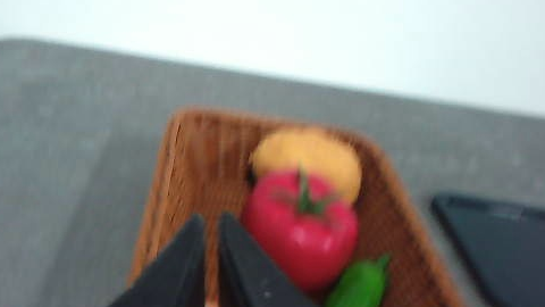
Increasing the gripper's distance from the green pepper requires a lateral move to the left.
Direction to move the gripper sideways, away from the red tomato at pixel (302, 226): left.
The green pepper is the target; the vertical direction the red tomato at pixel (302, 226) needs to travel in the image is down.
